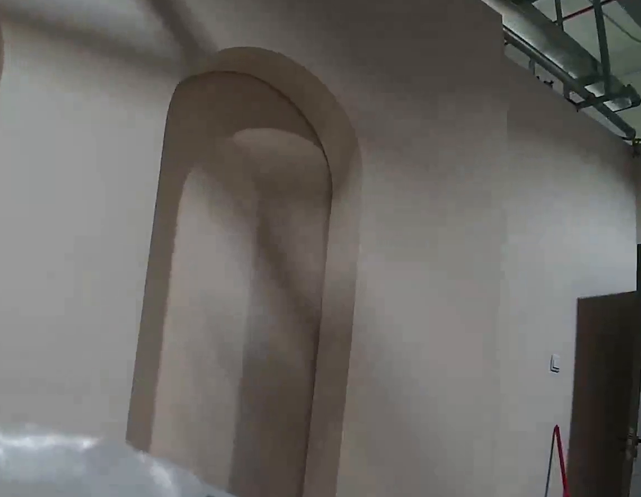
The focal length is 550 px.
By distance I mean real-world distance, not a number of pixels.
Prompt: How distant is pixel (227, 16) from pixel (367, 260)?
Response: 96 cm

Prompt: Ranking pixel (367, 260) and pixel (417, 92) by distance from the camera, which comes out farther?
Response: Pixel (417, 92)

Prompt: Where along the depth axis is pixel (246, 242), counting from the camera?
Response: 196 cm

Prompt: Let me know the depth of pixel (395, 225).
Response: 216 cm

Prompt: How far away from the viewer does pixel (227, 16) sit?
Response: 183 cm

Prompt: How far is it from pixel (299, 54) over to pixel (473, 39)?
Response: 105 cm

Prompt: which is nearer, pixel (299, 54) or pixel (473, 39)
Response: Pixel (299, 54)

